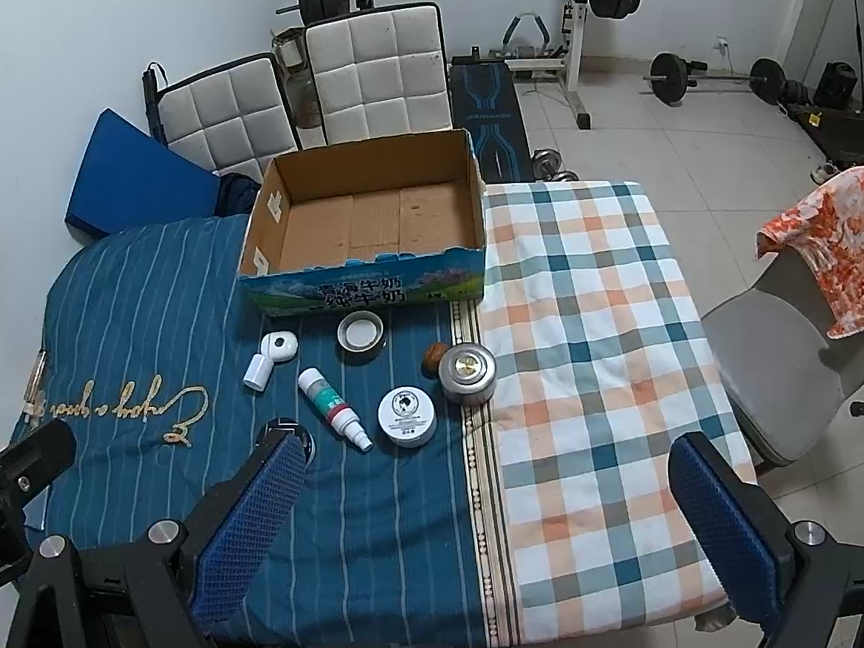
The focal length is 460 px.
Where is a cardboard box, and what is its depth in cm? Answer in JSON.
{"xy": [379, 222], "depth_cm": 73.5}
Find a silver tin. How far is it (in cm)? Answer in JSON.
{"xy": [470, 365], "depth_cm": 54.9}
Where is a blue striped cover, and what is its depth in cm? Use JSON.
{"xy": [375, 549], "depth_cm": 46.1}
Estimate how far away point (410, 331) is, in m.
0.624
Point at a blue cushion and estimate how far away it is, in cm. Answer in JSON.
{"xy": [132, 182], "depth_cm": 81.5}
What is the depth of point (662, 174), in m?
1.894
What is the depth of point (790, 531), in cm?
6.8
